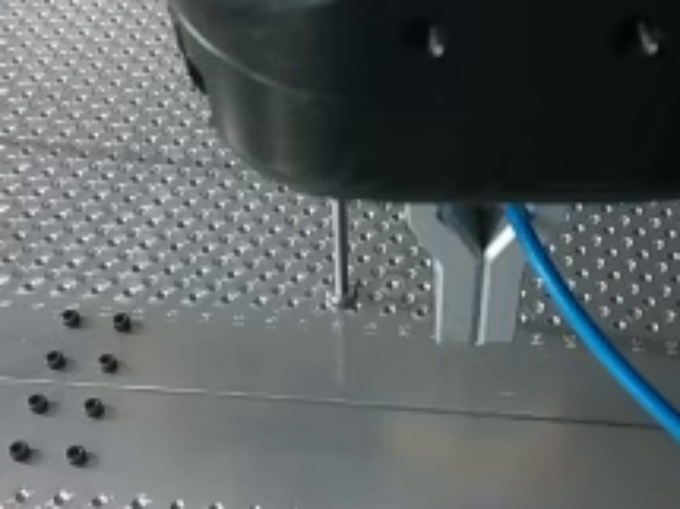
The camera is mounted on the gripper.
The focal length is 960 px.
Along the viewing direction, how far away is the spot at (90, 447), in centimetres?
52.7 centimetres
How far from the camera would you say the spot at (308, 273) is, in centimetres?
60.9 centimetres
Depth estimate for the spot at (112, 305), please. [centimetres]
59.4 centimetres
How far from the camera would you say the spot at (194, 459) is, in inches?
20.5 inches
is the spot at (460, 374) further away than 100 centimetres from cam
Nope
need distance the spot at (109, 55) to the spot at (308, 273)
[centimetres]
27.8 centimetres
